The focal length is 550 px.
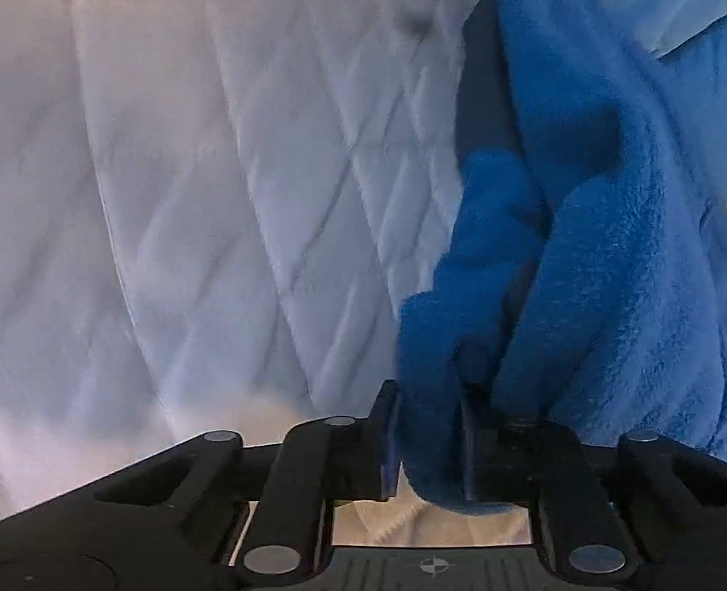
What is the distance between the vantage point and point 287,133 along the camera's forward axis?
18.0cm

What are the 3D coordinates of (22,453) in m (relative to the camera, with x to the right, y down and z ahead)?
(-0.083, 0.038, 0.109)

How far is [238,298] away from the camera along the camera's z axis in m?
0.160

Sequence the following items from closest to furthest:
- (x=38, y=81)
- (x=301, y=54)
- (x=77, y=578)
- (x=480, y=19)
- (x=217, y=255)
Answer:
1. (x=77, y=578)
2. (x=38, y=81)
3. (x=217, y=255)
4. (x=301, y=54)
5. (x=480, y=19)

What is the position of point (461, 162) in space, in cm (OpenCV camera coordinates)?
(4.4, -6.1, 24.4)

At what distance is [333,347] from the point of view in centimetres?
18.3

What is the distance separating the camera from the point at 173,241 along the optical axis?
14.8cm

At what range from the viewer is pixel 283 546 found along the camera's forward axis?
7.0 cm

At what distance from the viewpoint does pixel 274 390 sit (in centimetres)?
16.4

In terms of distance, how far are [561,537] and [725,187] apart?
0.509 meters

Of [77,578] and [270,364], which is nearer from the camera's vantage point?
[77,578]

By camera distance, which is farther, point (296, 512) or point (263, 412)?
point (263, 412)

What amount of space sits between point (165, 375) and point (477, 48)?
228mm

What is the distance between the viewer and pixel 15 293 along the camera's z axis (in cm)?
11.4

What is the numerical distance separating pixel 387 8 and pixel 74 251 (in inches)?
7.08

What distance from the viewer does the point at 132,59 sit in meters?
0.143

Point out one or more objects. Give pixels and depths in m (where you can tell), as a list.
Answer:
- white quilted bed (136, 112): 0.143 m
- blue fleece jacket (586, 252)

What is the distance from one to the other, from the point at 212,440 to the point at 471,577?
0.058 m
